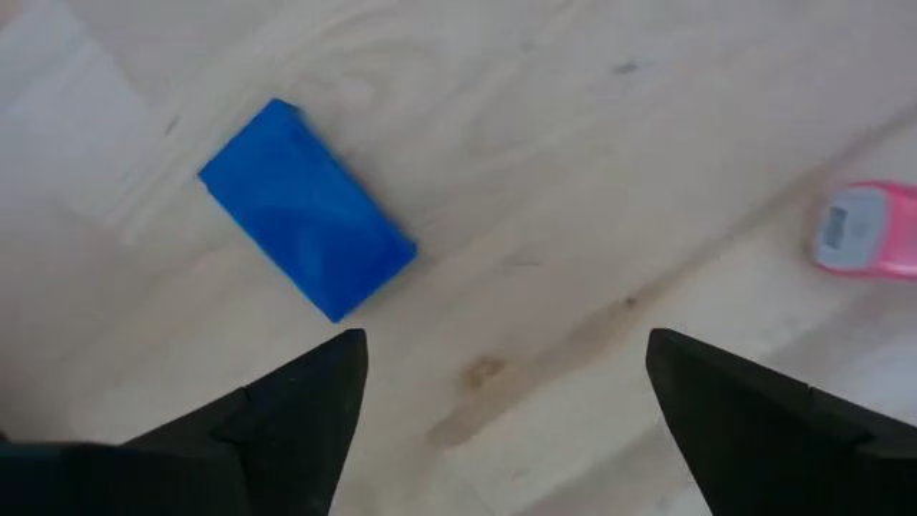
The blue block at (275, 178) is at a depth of 13.0 cm.
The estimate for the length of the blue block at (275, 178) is 5.8 cm.
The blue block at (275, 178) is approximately 3.4 cm in width.
